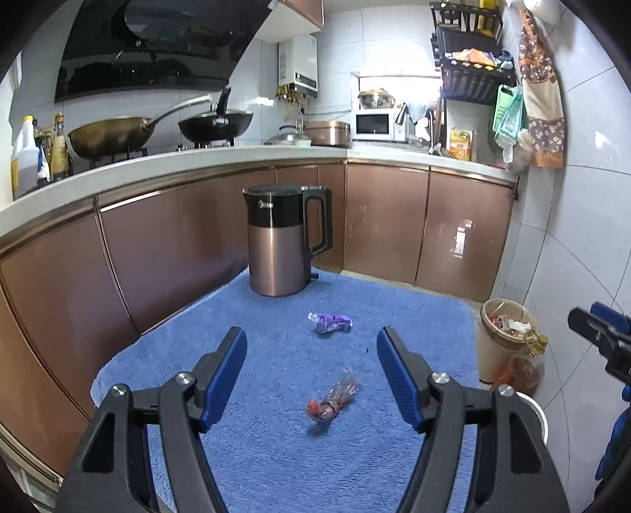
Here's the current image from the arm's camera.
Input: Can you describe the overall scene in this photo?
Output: This is a kitchen with glossy brown cabinets, a pale countertop and light tiled walls. Pans and bottles stand on the counter, and a kettle and two small crumpled wrappers lie on a blue surface in front. Black and blue gripper jaws reach in from the bottom of the view.
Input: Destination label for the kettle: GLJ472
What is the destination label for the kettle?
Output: GLJ472
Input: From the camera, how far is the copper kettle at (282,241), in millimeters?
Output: 513 millimetres
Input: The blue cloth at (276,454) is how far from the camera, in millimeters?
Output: 223 millimetres
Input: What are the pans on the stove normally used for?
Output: Cooking or frying food
